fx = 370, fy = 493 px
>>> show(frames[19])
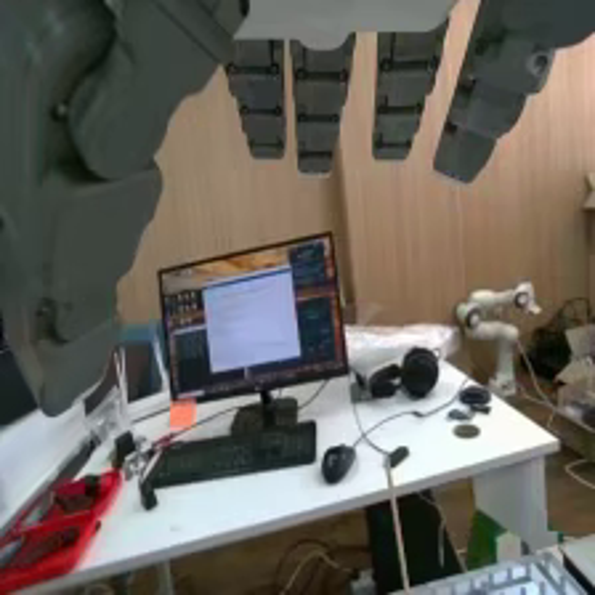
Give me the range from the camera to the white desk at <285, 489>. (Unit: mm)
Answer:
794 millimeters.
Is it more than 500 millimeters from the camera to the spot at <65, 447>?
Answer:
Yes.
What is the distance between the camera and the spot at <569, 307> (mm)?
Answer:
2826 millimeters.
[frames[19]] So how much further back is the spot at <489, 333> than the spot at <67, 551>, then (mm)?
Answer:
1758 millimeters.
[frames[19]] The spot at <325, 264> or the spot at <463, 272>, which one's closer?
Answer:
The spot at <325, 264>.
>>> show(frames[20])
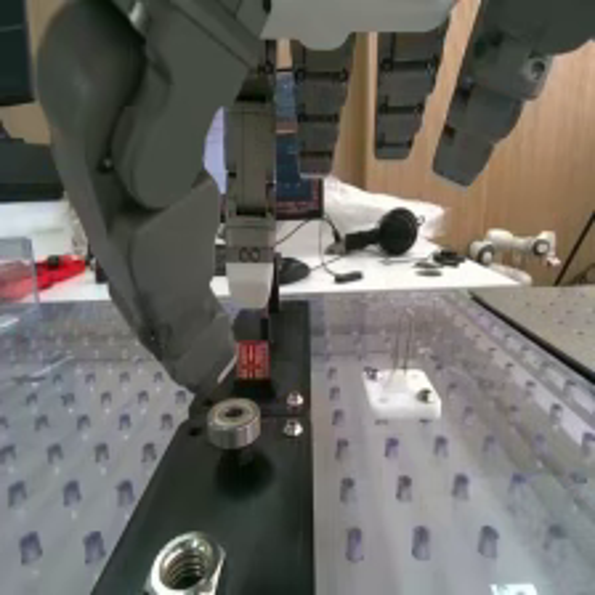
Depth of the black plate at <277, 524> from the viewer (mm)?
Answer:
131 millimeters.
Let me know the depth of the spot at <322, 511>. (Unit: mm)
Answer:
146 millimeters.
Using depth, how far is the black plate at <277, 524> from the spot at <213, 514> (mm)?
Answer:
25 millimeters.
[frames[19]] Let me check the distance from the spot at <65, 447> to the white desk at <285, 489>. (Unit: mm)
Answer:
805 millimeters.
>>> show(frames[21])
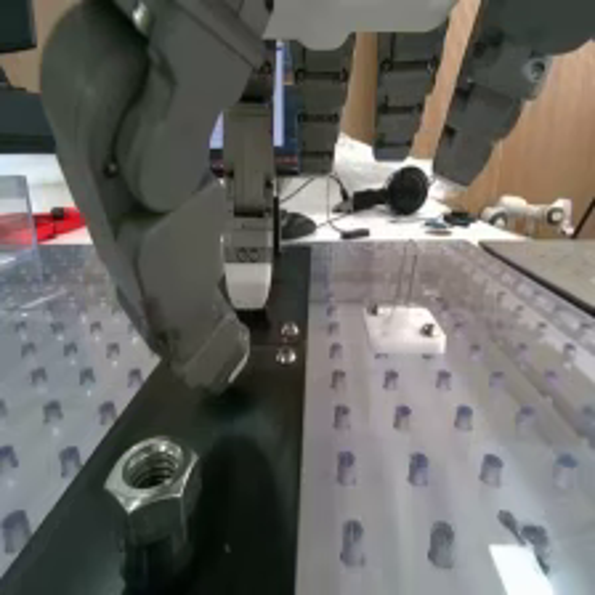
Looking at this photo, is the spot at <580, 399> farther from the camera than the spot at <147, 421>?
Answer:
Yes.
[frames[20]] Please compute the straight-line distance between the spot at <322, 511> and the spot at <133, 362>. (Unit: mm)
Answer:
190 millimeters.
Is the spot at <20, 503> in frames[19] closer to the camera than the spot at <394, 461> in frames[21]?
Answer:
No.
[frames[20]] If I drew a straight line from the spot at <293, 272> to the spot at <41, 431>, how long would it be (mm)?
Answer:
596 millimeters.
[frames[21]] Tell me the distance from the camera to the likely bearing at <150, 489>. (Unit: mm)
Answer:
79 millimeters.
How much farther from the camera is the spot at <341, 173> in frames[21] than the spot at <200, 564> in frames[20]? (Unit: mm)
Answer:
962 millimeters.
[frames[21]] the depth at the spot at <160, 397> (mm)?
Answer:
145 millimeters.
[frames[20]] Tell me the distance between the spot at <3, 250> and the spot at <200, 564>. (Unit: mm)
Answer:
405 millimeters.
